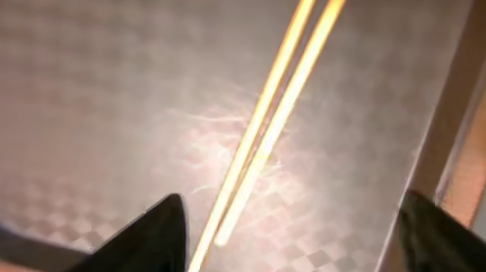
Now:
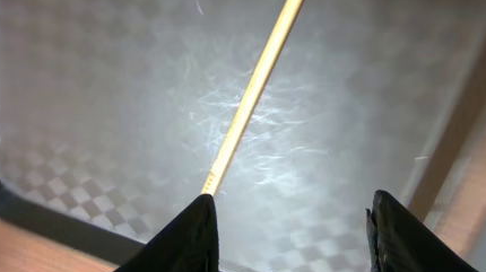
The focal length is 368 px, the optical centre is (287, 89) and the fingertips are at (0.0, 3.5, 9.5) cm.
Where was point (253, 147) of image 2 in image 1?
[255, 158]
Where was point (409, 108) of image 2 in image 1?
[399, 107]
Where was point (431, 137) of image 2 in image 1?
[424, 132]
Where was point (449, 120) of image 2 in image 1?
[436, 114]
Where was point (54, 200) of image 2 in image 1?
[55, 234]
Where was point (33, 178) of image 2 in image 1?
[31, 214]
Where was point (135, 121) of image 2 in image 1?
[134, 145]
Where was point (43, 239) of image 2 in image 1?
out of view
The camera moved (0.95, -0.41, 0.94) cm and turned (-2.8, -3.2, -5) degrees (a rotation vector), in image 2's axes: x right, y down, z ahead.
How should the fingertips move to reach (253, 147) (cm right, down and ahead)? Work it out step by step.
Match in image 1: (255, 158)
Lens distortion: small
With the camera's turn undone = (255, 158) rotated by (2.8, 3.2, 5) degrees = (271, 137)
Disparity in x = 271 - 253 = 18 px
Pixels from centre = 271 - 287 = -16 px
Depth = (focal length * move right - pixels from centre * move ahead) / disparity = (368 * 0.95 - (-16) * 0.94) / 18 = (349.6 - (-15.04)) / 18 = 364.64 / 18 = 20.3 cm
Right of the camera = (x - centre x) * depth / focal length = (253 - 287) * 20.3 / 368 = -1.9 cm
Down from the camera = (y - centre y) * depth / focal length = (147 - 89) * 20.3 / 368 = 3.2 cm
From the fingertips = (right, down, depth) - fingertips = (-1.9, 3.2, 20.3) - (0.0, 3.5, 9.5) = (-1.9, -0.3, 10.8) cm
Would closing now pinch that exact spot? no
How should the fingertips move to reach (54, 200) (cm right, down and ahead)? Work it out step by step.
Match in image 1: (55, 234)
Lens distortion: small
With the camera's turn undone = (55, 234) rotated by (2.8, 3.2, 5) degrees = (76, 191)
Disparity in x = 76 - 54 = 22 px
Pixels from centre = 76 - 287 = -211 px
Depth = (focal length * move right - pixels from centre * move ahead) / disparity = (368 * 0.95 - (-211) * 0.94) / 22 = (349.6 - (-198.34)) / 22 = 547.94 / 22 = 24.9 cm
Right of the camera: about -15.9 cm
Down from the camera: about 7.6 cm
From the fingertips = (right, down, depth) - fingertips = (-15.9, 7.6, 24.9) - (0.0, 3.5, 9.5) = (-15.9, 4.1, 15.4) cm
Would closing now pinch that exact spot? no
